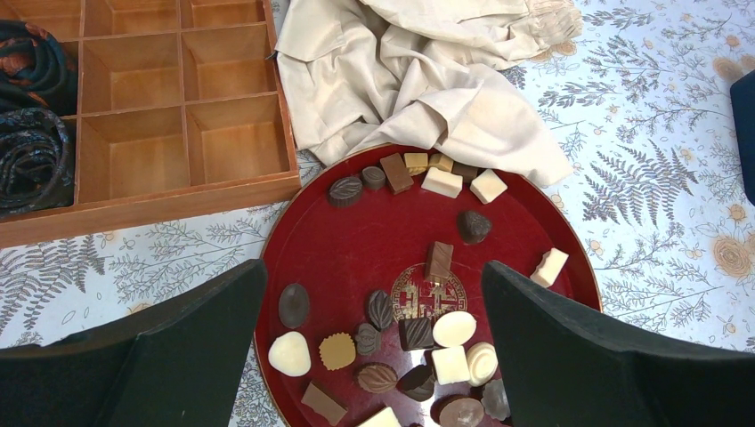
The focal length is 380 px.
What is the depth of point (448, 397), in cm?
31.0
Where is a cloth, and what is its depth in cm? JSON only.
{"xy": [37, 155], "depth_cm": 31.4}
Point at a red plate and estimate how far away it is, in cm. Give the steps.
Position in the image: (350, 251)
Edges: (265, 379), (536, 187)
Size in pixels = √((536 − 265)² + (379 − 187)²) = 332 px
Real size ≈ 29.5 cm
Distance from the camera = focal length × real size ÷ size in pixels = 380 × 29.5 ÷ 332 = 33.8 cm
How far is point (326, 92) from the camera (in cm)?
37.6
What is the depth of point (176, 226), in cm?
34.3
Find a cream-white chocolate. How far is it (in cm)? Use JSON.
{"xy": [556, 260], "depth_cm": 35.0}
